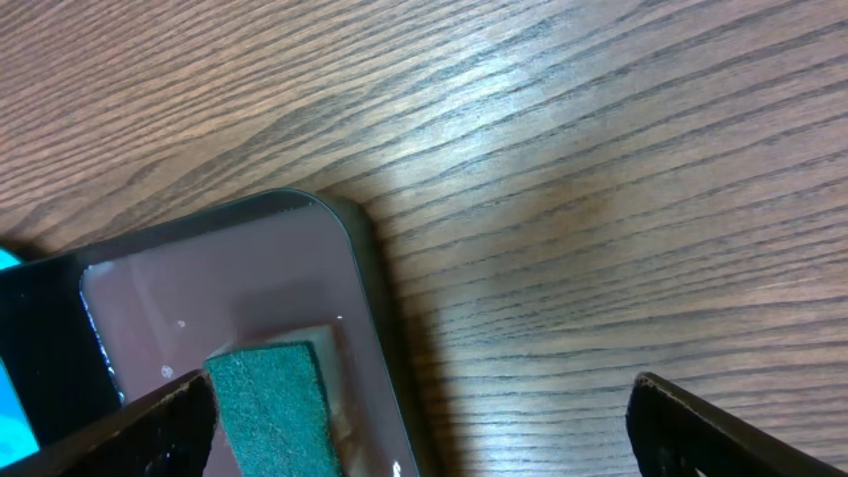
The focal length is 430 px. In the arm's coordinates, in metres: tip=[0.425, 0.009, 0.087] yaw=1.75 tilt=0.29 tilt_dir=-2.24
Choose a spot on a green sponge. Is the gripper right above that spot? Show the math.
Green sponge: at (266, 378)
Spot straight below the gripper: (464, 274)
Offset right in the picture ~ -0.078 m
Offset up in the picture ~ -0.042 m
Picture right, in the arm's axes = (cos(yaw), sin(yaw)) = (cos(1.75), sin(1.75)) = (-0.178, 0.984)
Picture up, in the arm's axes = (-sin(yaw), cos(yaw)) = (-0.984, -0.178)
Move = offset right * picture right + offset up * picture up = -0.078 * (-0.178, 0.984) + (-0.042) * (-0.984, -0.178) = (0.055, -0.069) m
New position = tip + move = (0.425, 0.009) + (0.055, -0.069) = (0.480, -0.060) m
Length of the move = sqrt(0.055**2 + (-0.069)**2) = 0.088 m
Lined up (within 0.02 m)? 0.088 >= 0.02, so no
